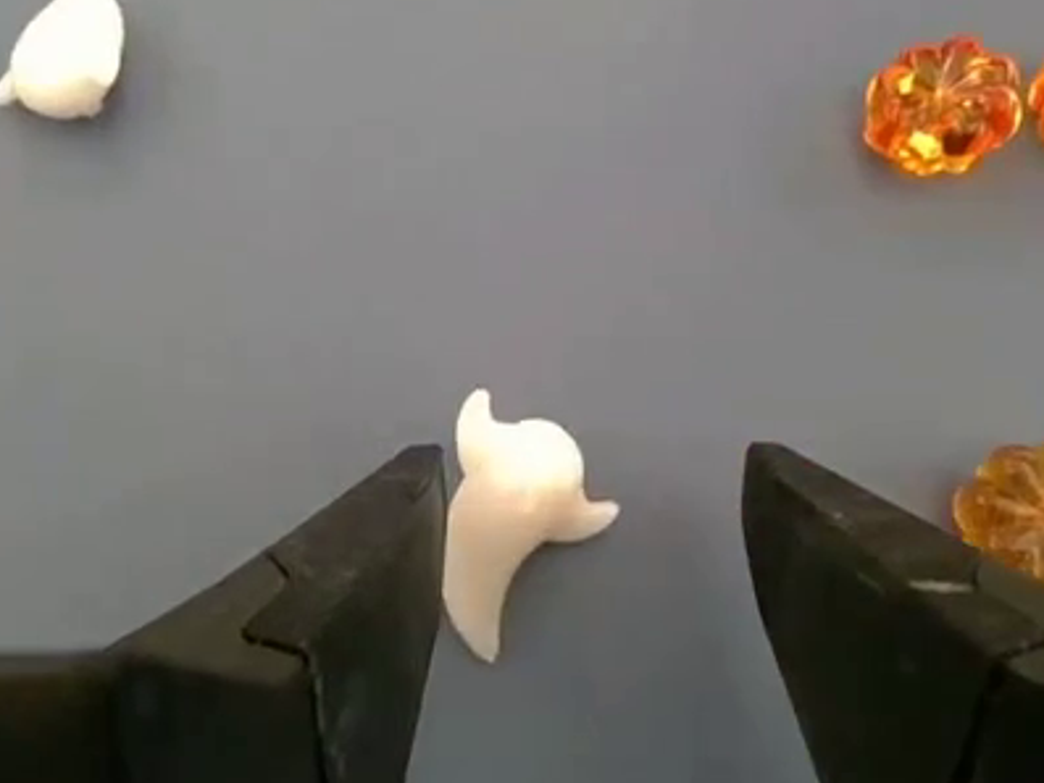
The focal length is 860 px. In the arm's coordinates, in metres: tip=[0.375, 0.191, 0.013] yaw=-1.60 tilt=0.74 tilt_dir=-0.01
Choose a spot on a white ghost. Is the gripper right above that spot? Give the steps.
White ghost: pixel (508, 518)
Where the gripper would land: (586, 506)
Error right in the image ≈ -0.011 m
Error up in the image ≈ -0.002 m
Image right, in the arm's axes = (cos(yaw), sin(yaw)) = (cos(-1.60), sin(-1.60)) = (-0.029, -1.000)
Image up, in the arm's axes = (-sin(yaw), cos(yaw)) = (1.000, -0.029)
Move = error right · image right + error up · image up = -0.011 · (-0.029, -1.000) + (-0.002) · (1.000, -0.029) = (-0.002, 0.011) m
Target = tip + move = (0.375, 0.191) + (-0.002, 0.011) = (0.373, 0.202) m
Length of the move = √((-0.002)² + 0.011²) = 0.011 m
Lined up (within 0.02 m)? 0.011 < 0.02, so yes
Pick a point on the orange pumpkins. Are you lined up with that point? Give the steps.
Orange pumpkins: pixel (948, 106)
Where the gripper would land: (586, 506)
Error right in the image ≈ 0.059 m
Error up in the image ≈ 0.063 m
Image right, in the arm's axes = (cos(yaw), sin(yaw)) = (cos(-1.60), sin(-1.60)) = (-0.029, -1.000)
Image up, in the arm's axes = (-sin(yaw), cos(yaw)) = (1.000, -0.029)
Move = error right · image right + error up · image up = 0.059 · (-0.029, -1.000) + 0.063 · (1.000, -0.029) = (0.061, -0.061) m
Target = tip + move = (0.375, 0.191) + (0.061, -0.061) = (0.436, 0.130) m
Length of the move = √(0.061² + (-0.061)²) = 0.086 m
Lined up (within 0.02 m)? 0.086 ≥ 0.02, so no
